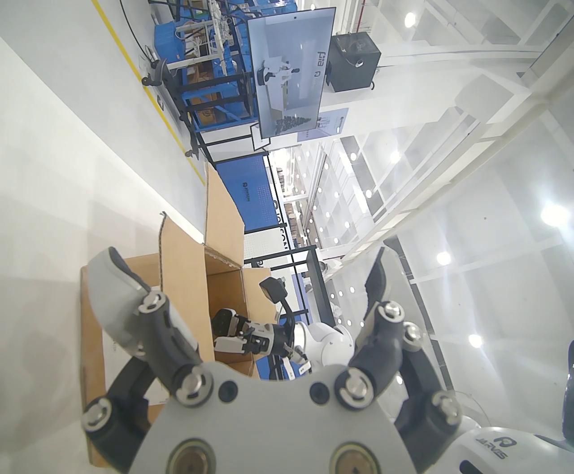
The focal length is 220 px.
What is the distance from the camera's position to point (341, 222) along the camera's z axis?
6.668 m

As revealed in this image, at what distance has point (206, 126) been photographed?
2973mm

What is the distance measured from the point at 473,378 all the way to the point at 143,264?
6.237 m

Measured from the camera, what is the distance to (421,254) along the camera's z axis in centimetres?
511.0

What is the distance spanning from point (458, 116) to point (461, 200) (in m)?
1.568

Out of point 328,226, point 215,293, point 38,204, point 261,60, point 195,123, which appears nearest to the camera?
point 38,204

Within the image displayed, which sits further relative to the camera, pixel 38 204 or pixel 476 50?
pixel 476 50

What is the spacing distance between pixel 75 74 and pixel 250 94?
197.0 cm

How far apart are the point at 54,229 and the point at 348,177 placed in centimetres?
636.5

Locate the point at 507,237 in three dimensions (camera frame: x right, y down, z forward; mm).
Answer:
(3906, -54, 3328)

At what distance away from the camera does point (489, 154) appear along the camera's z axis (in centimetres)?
348.8

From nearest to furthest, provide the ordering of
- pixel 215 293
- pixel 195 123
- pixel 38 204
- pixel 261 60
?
pixel 38 204 < pixel 215 293 < pixel 261 60 < pixel 195 123

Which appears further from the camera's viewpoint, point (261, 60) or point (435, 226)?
point (435, 226)

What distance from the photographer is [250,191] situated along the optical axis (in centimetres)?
325.1

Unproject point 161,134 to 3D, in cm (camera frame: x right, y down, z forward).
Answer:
(-109.1, -102.1, 202.4)

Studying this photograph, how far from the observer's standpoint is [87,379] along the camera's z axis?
0.231 meters

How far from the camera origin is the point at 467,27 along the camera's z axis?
2989mm

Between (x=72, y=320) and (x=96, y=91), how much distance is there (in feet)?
5.256

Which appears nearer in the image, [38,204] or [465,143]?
[38,204]

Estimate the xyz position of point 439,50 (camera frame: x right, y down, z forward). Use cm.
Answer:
(244.0, -282.0, 288.5)

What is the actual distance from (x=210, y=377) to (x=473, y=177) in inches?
215.53

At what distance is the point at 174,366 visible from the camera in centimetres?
6.9

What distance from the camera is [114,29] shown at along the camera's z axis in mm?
1410
